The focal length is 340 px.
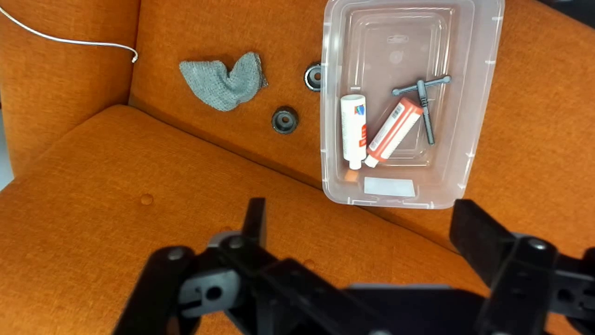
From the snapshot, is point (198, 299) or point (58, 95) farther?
point (58, 95)

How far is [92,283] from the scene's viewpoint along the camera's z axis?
58.4 centimetres

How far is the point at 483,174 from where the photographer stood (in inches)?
30.83

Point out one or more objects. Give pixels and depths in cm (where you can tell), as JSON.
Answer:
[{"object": "white bottle", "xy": [353, 128], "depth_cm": 73.9}, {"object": "clear storage box", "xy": [471, 116]}, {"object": "grey towel", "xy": [223, 83], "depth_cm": 72.1}, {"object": "white cord", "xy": [79, 42]}, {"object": "red bottle", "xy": [395, 132], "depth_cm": 72.5}]

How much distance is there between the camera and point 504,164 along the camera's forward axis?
0.765 m

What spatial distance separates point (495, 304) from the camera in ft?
0.260

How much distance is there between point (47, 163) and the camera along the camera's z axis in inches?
26.99

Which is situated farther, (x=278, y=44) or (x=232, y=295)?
(x=278, y=44)

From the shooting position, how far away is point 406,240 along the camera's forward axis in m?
0.849

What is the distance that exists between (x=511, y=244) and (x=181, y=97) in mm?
812

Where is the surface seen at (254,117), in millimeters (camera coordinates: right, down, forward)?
(-104, -125, 820)

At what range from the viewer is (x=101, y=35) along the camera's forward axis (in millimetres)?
707

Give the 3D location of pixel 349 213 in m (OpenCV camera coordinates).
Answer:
(0.128, 0.108, 0.840)

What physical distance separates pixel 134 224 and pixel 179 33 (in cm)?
42.0

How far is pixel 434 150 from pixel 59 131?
851 mm

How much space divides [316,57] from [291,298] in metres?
0.710

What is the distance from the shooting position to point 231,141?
861mm
